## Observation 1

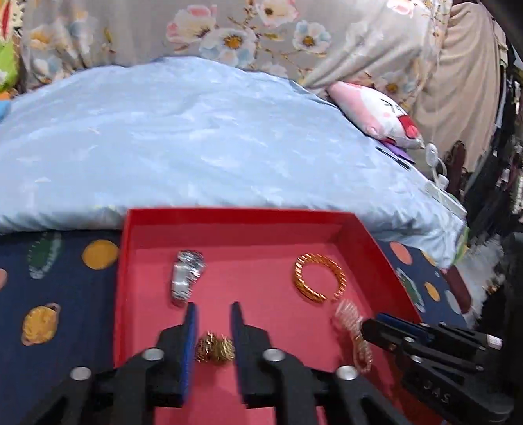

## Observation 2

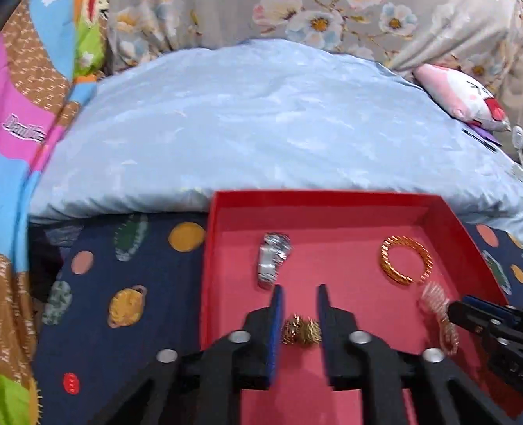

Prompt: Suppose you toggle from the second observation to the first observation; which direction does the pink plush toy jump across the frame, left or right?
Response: left

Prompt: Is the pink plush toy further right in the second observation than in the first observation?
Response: yes

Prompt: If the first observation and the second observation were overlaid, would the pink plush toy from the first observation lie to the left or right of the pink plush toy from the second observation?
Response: left

